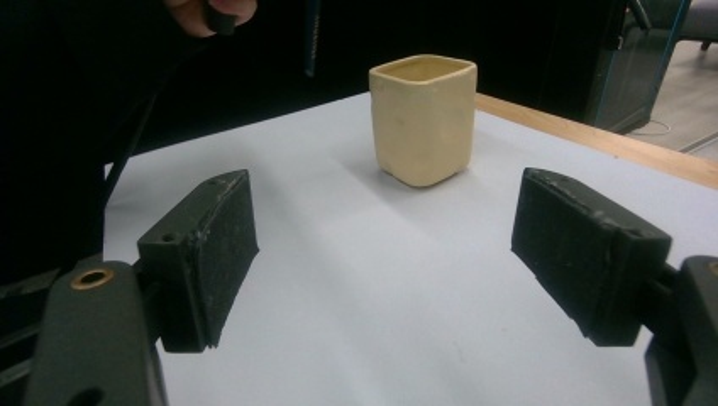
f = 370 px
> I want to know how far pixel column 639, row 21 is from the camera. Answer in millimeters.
Approximately 1284 mm
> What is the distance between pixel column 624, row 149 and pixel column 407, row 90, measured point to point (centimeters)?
Approximately 31.2 cm
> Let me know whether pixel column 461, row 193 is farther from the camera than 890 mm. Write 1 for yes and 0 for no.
0
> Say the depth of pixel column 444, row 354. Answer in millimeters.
Approximately 221 mm
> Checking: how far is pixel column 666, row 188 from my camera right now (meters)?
Approximately 0.336 m
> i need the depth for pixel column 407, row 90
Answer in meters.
Approximately 0.319 m
